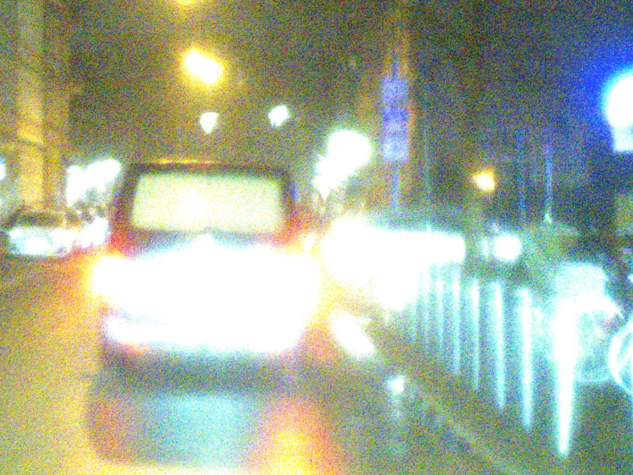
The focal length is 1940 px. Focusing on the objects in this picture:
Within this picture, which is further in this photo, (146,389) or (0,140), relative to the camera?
(0,140)

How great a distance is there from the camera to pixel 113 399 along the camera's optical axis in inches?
601

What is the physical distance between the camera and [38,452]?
11902 millimetres

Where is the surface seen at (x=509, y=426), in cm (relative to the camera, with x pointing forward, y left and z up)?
(1363, -134, -131)

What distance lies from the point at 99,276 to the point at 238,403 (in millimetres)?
1571

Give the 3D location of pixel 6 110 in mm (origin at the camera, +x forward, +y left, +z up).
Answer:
(71079, 11414, 4630)

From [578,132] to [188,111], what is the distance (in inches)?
1639

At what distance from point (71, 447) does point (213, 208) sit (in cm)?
454

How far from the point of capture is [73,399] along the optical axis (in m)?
15.3

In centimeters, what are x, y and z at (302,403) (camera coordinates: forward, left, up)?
(1636, 11, -139)

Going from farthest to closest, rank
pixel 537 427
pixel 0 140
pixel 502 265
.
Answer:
1. pixel 0 140
2. pixel 502 265
3. pixel 537 427

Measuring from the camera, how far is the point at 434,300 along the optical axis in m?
23.5

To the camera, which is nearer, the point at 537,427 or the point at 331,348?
the point at 537,427

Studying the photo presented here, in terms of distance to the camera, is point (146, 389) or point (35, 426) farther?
point (146, 389)

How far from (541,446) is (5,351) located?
894 cm

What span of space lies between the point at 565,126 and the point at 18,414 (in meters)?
44.0

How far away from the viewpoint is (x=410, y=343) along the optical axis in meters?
23.4

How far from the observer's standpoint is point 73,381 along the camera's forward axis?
17017 mm

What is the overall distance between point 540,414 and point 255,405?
356cm

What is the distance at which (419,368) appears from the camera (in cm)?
2357

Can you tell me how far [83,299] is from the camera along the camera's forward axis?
16.3 metres

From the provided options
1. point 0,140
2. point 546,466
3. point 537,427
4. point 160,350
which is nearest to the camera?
point 546,466

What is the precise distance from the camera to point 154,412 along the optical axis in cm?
1441
